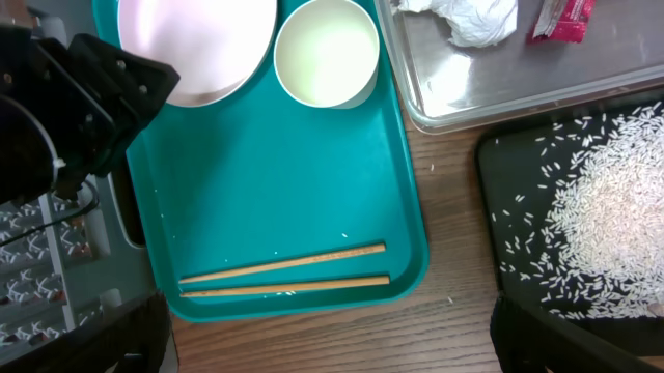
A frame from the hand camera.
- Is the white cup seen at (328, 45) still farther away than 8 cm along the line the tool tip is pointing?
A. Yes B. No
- A.
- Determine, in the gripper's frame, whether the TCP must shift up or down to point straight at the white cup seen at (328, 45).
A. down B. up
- B.
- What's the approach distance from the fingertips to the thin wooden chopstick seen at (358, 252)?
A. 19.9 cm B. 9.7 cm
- A.
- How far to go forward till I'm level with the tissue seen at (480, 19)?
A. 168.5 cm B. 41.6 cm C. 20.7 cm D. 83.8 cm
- C.
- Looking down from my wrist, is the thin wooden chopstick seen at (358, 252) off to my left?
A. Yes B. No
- B.
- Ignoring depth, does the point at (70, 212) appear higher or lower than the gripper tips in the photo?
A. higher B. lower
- A.
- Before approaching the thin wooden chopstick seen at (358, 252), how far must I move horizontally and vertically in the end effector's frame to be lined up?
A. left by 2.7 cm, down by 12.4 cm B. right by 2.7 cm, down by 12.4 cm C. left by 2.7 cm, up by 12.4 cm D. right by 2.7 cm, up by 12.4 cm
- B.
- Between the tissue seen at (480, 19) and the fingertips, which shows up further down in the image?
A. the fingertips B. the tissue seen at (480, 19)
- A.
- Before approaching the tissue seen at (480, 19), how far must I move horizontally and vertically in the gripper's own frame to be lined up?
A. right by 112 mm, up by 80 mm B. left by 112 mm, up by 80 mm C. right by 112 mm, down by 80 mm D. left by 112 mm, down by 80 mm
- A.
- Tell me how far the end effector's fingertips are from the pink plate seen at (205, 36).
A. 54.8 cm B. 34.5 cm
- B.
